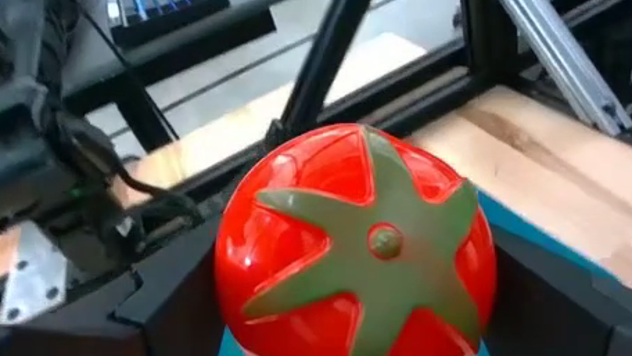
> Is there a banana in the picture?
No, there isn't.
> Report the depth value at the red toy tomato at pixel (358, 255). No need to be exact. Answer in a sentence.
The camera sees the red toy tomato at pixel (358, 255) at a depth of 8 cm.
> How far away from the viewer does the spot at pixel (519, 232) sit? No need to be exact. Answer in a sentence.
In this image, the depth of the spot at pixel (519, 232) is roughly 25 cm.
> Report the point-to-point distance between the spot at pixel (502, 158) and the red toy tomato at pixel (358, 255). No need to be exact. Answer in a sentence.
The direct distance between the spot at pixel (502, 158) and the red toy tomato at pixel (358, 255) works out to 36 cm.
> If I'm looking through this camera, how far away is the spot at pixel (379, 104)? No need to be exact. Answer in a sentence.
The range from the camera to the spot at pixel (379, 104) is 46 cm.
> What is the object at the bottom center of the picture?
It is a shiny toy tomato with a green leafy top.
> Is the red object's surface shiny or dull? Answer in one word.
Shiny
